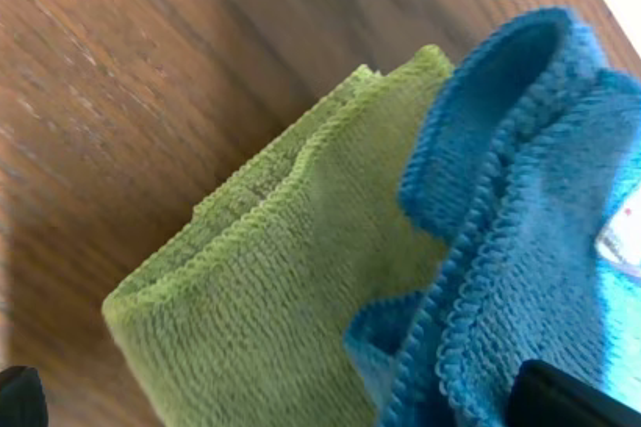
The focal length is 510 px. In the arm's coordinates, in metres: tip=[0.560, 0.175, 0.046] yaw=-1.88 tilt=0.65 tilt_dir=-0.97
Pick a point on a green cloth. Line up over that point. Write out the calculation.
Green cloth: pixel (297, 246)
Going straight down, the gripper lands at: (221, 359)
Error right in the picture ≈ 0.019 m
Error up in the picture ≈ 0.026 m
Picture right, in the arm's axes = (cos(yaw), sin(yaw)) = (cos(-1.88), sin(-1.88)) = (-0.304, -0.953)
Picture up, in the arm's axes = (-sin(yaw), cos(yaw)) = (0.953, -0.304)
Move = error right × picture right + error up × picture up = 0.019 × (-0.304, -0.953) + 0.026 × (0.953, -0.304) = (0.019, -0.026) m
New position = tip + move = (0.560, 0.175) + (0.019, -0.026) = (0.579, 0.149) m
Distance to move = √(0.019² + (-0.026)²) = 0.032 m
Lined up already (within 0.02 m)? 0.032 ≥ 0.02, so no
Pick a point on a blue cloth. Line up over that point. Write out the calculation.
Blue cloth: pixel (547, 132)
Going straight down, the gripper lands at: (221, 359)
Error right in the picture ≈ 0.055 m
Error up in the picture ≈ 0.051 m
Picture right, in the arm's axes = (cos(yaw), sin(yaw)) = (cos(-1.88), sin(-1.88)) = (-0.304, -0.953)
Picture up, in the arm's axes = (-sin(yaw), cos(yaw)) = (0.953, -0.304)
Move = error right × picture right + error up × picture up = 0.055 × (-0.304, -0.953) + 0.051 × (0.953, -0.304) = (0.032, -0.068) m
New position = tip + move = (0.560, 0.175) + (0.032, -0.068) = (0.592, 0.107) m
Distance to move = √(0.032² + (-0.068)²) = 0.075 m
Lined up already (within 0.02 m)? 0.075 ≥ 0.02, so no
